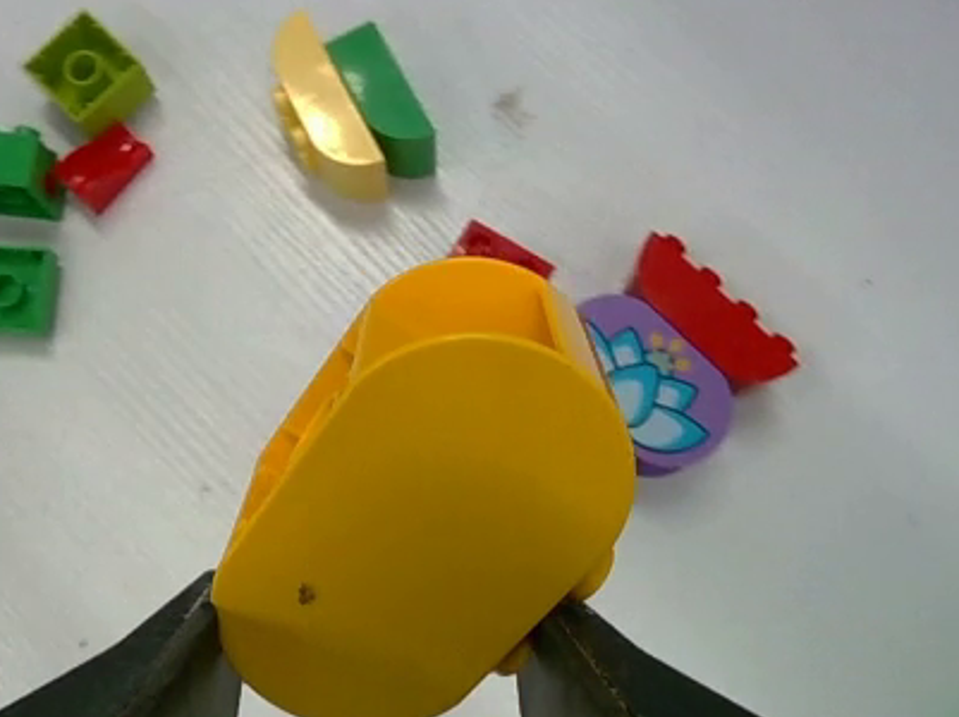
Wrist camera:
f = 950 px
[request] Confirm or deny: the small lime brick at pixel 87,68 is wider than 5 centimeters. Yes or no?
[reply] no
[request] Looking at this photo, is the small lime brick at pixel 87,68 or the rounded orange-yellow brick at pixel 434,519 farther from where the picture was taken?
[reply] the small lime brick
